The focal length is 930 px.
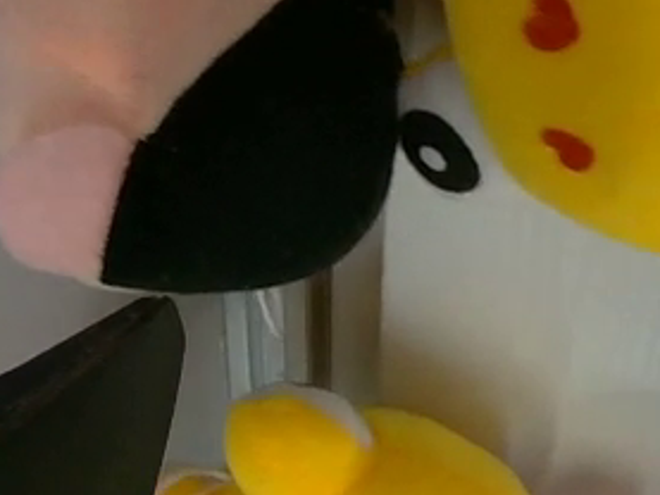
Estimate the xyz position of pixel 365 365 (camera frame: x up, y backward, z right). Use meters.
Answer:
(-0.041, -0.327, 0.013)

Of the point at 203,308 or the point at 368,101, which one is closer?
the point at 368,101

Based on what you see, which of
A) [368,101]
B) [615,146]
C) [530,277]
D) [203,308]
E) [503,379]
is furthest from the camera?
[203,308]

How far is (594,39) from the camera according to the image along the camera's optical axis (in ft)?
0.49

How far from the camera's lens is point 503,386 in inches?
11.77

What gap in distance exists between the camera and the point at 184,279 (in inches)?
7.99

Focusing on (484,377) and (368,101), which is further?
(484,377)

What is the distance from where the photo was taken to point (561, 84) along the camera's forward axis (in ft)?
0.52

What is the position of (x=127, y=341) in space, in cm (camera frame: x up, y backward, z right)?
(-1.3, -12.9, -2.7)

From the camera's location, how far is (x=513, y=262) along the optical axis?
27.3 centimetres

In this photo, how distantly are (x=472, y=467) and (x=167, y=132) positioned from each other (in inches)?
5.74

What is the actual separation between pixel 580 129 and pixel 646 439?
0.16m

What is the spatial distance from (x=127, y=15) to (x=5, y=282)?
0.09 m

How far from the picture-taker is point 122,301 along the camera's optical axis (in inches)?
11.31

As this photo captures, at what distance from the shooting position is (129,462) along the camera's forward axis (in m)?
0.13

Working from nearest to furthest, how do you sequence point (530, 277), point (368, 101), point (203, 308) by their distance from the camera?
point (368, 101) < point (530, 277) < point (203, 308)

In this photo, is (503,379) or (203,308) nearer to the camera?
(503,379)

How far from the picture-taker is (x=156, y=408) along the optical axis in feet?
0.47

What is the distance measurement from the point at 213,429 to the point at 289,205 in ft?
0.59

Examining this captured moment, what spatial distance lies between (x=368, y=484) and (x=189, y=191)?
0.355ft

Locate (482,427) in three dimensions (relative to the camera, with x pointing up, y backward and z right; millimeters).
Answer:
(-60, -311, 51)

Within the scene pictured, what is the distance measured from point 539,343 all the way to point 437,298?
0.04 m

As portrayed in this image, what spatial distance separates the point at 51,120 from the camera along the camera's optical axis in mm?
181
